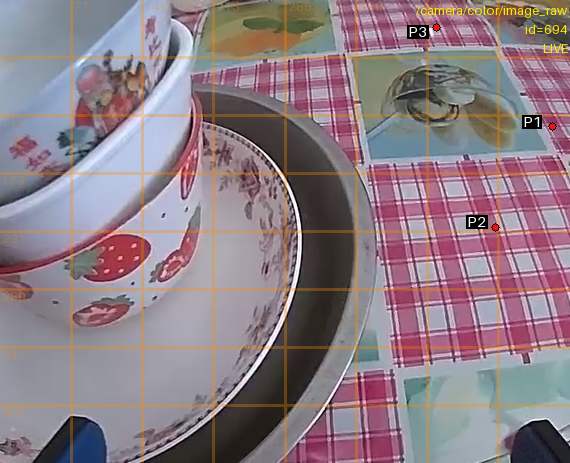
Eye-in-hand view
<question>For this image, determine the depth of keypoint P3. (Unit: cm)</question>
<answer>36.4</answer>
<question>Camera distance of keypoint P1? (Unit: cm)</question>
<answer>28.4</answer>
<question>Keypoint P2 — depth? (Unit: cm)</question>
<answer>24.1</answer>
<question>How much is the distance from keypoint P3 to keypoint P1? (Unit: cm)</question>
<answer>13.6</answer>
